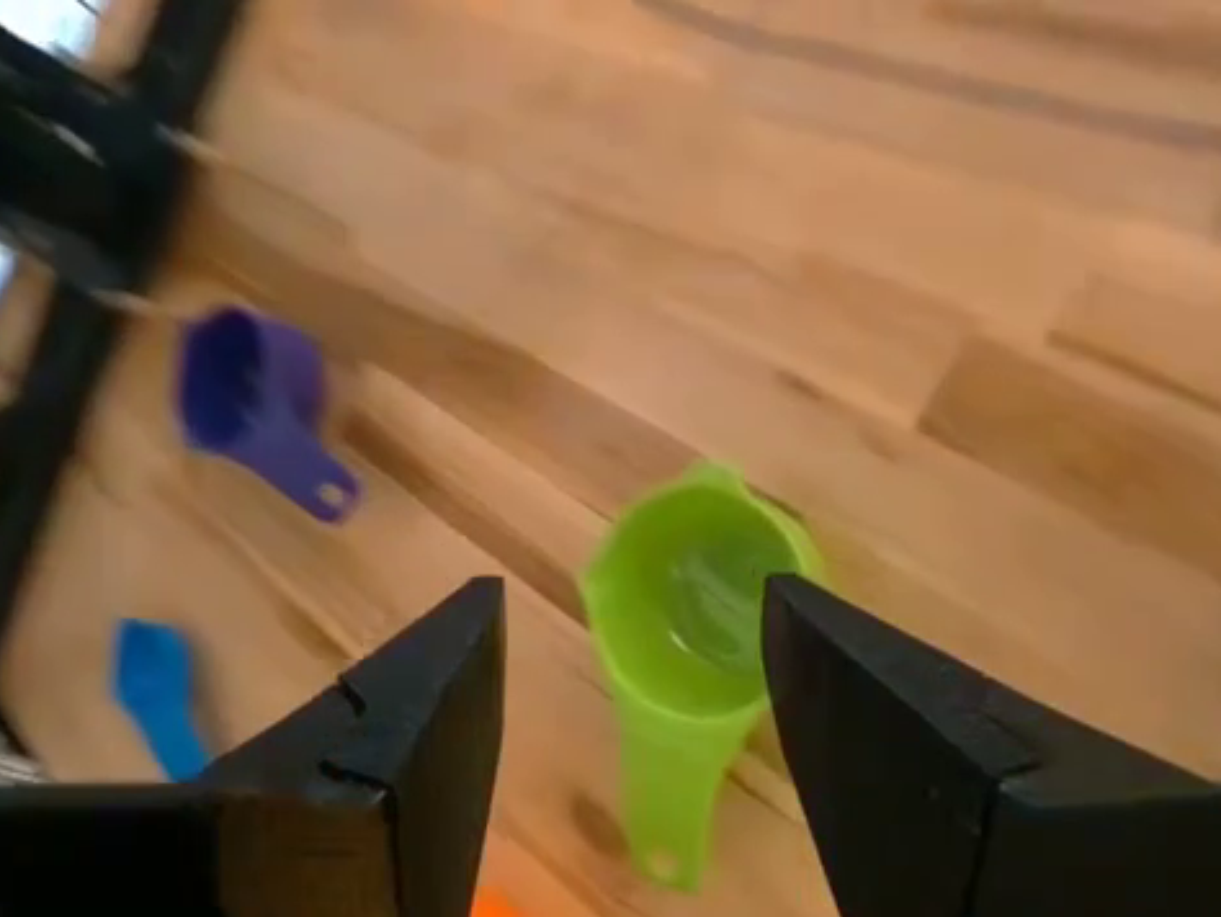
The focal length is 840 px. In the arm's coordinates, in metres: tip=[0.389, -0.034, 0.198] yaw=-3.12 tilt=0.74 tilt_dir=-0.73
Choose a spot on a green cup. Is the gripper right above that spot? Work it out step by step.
Green cup: at (694, 549)
Spot straight below the gripper: (939, 583)
Gap right in the image: about -0.083 m
Gap up in the image: about 0.012 m
Image right, in the arm's axes = (cos(yaw), sin(yaw)) = (cos(-3.12), sin(-3.12)) = (-1.000, -0.022)
Image up, in the arm's axes = (-sin(yaw), cos(yaw)) = (0.022, -1.000)
Move = gap right * image right + gap up * image up = -0.083 * (-1.000, -0.022) + 0.012 * (0.022, -1.000) = (0.083, -0.010) m
Goal = tip + move = (0.389, -0.034) + (0.083, -0.010) = (0.472, -0.044) m
Distance to move = sqrt(0.083^2 + (-0.010)^2) = 0.084 m
Lined up (within 0.02 m)? 0.084 >= 0.02, so no
